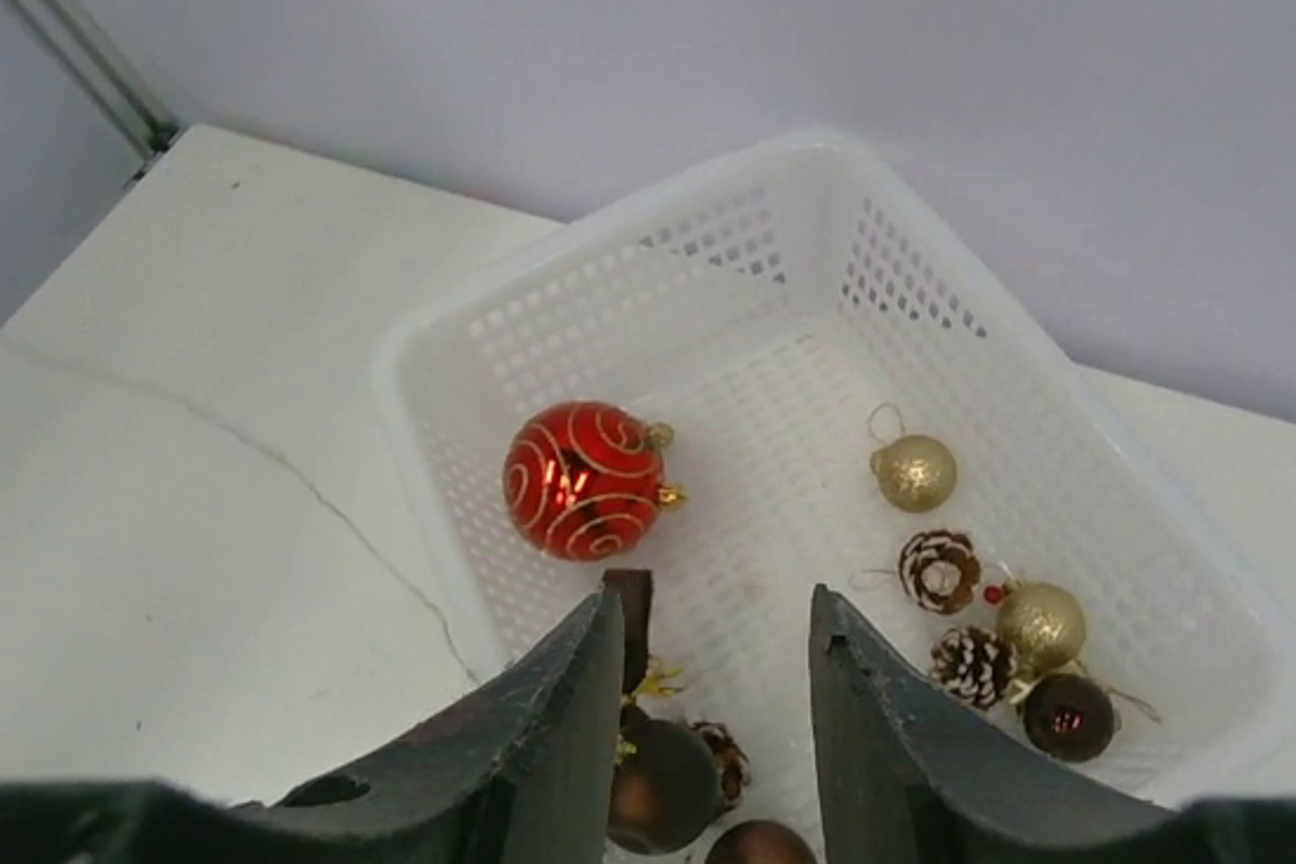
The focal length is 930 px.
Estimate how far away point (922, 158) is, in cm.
44.5
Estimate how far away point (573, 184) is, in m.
0.576
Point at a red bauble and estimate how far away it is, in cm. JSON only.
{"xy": [585, 474], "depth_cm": 41.8}
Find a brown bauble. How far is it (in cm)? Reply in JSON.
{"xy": [663, 796], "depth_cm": 34.2}
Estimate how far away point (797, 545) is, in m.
0.466
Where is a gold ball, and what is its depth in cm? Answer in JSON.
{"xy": [915, 469], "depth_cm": 44.2}
